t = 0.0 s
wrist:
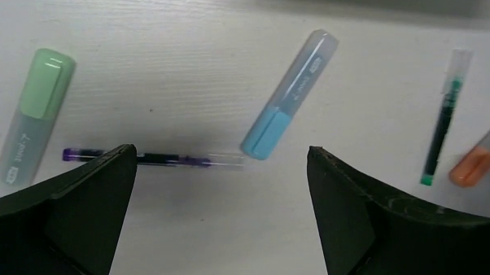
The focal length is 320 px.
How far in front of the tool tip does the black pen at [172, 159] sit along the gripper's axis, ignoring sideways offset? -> Estimated 5.5 centimetres.
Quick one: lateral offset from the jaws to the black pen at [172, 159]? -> Close to 4.3 centimetres to the left.
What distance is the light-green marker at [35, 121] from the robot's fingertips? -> 14.3 centimetres away.
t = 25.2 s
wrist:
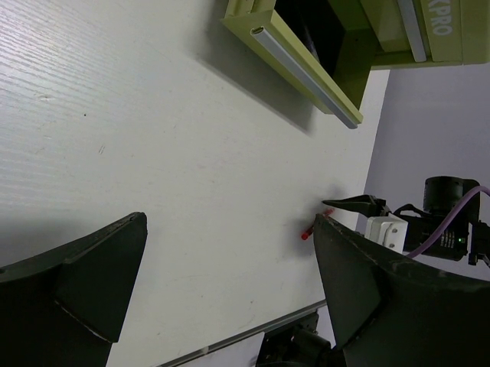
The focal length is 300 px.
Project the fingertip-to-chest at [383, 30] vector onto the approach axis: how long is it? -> 29.5 centimetres along the approach axis.
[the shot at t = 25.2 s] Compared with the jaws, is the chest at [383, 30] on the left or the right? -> I'm going with right.
